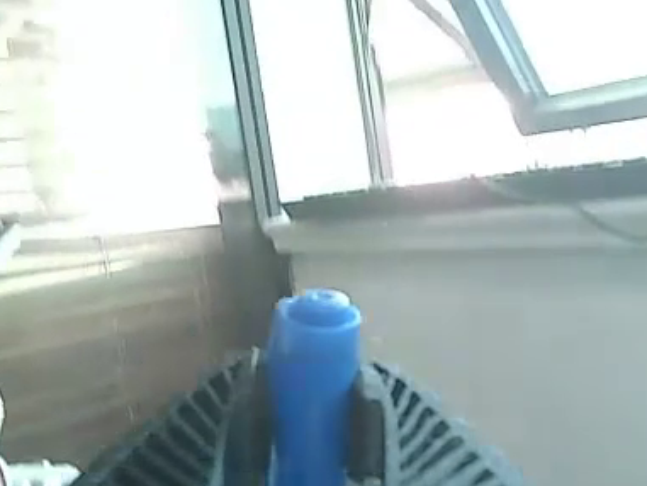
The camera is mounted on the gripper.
The blue pen seen at (308, 406) is how far from the spot at pixel (281, 454)? Report lengths in millimetres.
Answer:
Straight line: 10 millimeters.
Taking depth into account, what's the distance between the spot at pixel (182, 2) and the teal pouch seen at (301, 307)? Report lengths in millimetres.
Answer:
I'd need a view that shows the teal pouch, and this one doesn't.
How far apart, point to point, are the spot at pixel (289, 172) and the spot at pixel (607, 432)? Report lengths in millimetres.
Answer:
Around 404 millimeters.
